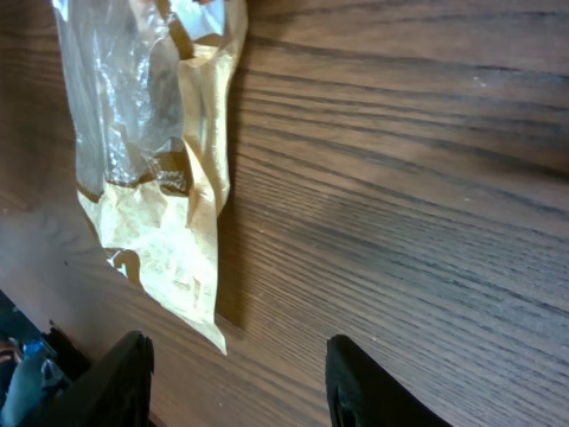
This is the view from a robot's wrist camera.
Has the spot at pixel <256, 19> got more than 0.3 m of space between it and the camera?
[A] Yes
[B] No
[B]
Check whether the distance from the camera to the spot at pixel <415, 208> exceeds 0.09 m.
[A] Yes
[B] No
[A]
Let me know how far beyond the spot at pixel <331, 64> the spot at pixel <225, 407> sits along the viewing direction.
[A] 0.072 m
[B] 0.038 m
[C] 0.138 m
[C]
